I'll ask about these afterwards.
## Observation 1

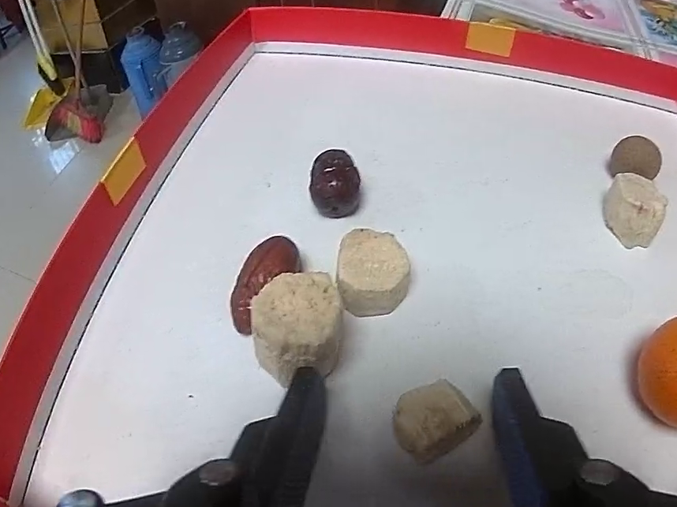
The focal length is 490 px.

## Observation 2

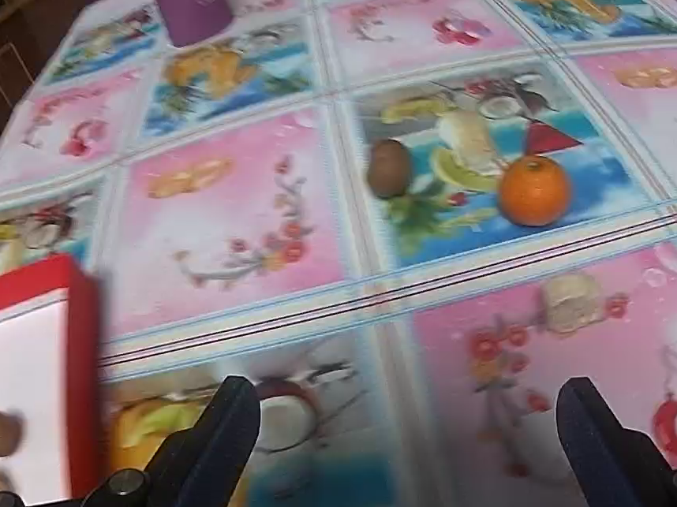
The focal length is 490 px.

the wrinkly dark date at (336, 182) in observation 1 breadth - 2 cm
